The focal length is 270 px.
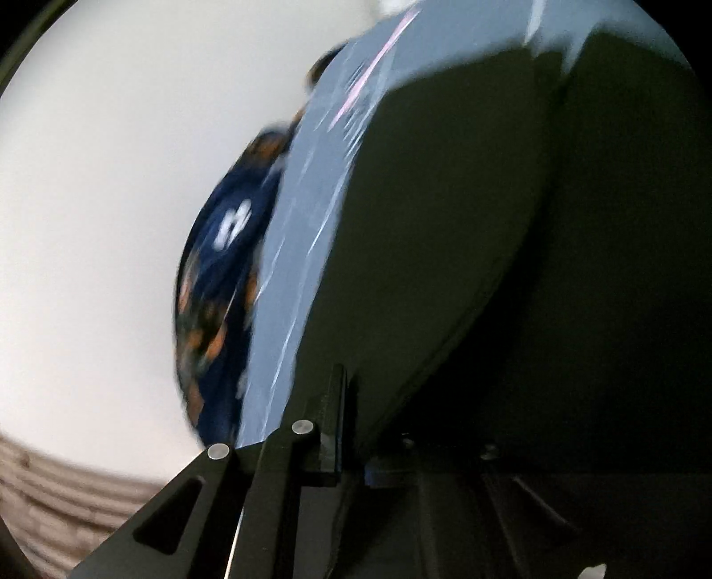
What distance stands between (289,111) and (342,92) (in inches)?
9.93

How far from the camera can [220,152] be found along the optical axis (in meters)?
0.425

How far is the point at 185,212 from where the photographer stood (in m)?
0.457

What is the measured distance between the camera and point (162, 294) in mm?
520

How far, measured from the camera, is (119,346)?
1.741 ft

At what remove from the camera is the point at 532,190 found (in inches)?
2.63

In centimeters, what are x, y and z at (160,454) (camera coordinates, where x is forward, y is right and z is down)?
(78.0, -78.5, 61.4)

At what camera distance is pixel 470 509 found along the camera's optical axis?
1.76 inches

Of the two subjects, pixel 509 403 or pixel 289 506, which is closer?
pixel 289 506

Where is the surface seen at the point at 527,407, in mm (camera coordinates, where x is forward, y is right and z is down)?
(68, 54, 32)

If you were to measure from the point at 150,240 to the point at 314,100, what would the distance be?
427mm

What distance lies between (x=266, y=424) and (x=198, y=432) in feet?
1.327

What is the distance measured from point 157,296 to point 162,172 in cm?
28.3

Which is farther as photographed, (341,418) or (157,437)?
(157,437)

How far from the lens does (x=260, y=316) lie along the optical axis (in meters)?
0.402

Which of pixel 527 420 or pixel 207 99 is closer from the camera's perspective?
pixel 527 420

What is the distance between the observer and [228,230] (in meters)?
0.426

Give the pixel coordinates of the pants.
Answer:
(467,232)
